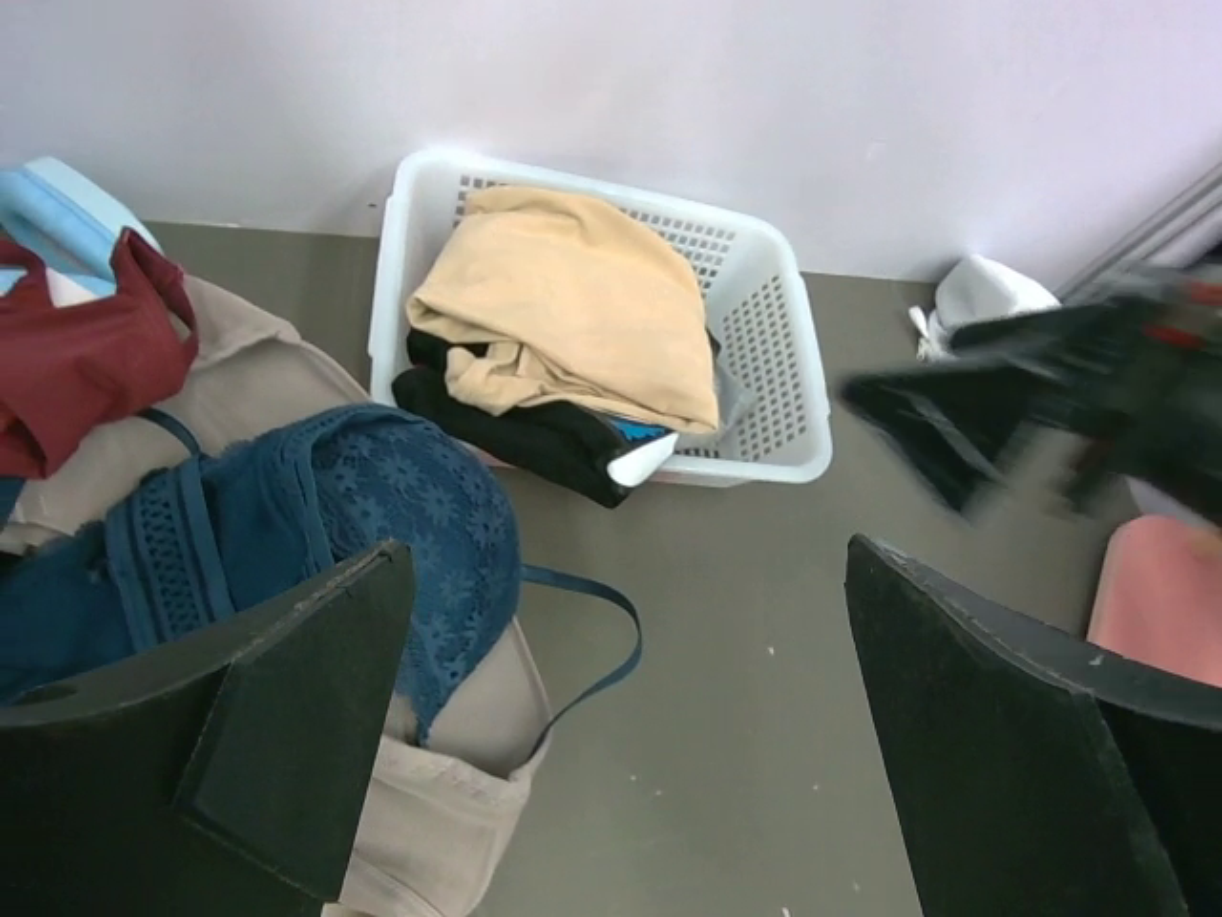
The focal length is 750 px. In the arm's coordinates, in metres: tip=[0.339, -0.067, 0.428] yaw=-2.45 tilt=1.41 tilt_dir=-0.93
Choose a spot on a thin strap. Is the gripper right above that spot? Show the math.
Thin strap: pixel (537, 574)
Spot straight below the gripper: (482, 731)
Offset right in the picture ~ 0.022 m
Offset up in the picture ~ 0.079 m
Picture right, in the arm's axes = (cos(yaw), sin(yaw)) = (cos(-2.45), sin(-2.45)) = (-0.770, -0.638)
Picture up, in the arm's axes = (-sin(yaw), cos(yaw)) = (0.638, -0.770)
Move = offset right * picture right + offset up * picture up = 0.022 * (-0.770, -0.638) + 0.079 * (0.638, -0.770) = (0.033, -0.075) m
Goal = tip + move = (0.339, -0.067) + (0.033, -0.075) = (0.372, -0.142) m
Length of the move = sqrt(0.033**2 + (-0.075)**2) = 0.082 m
Lined up (within 0.02 m)? 0.082 >= 0.02, so no
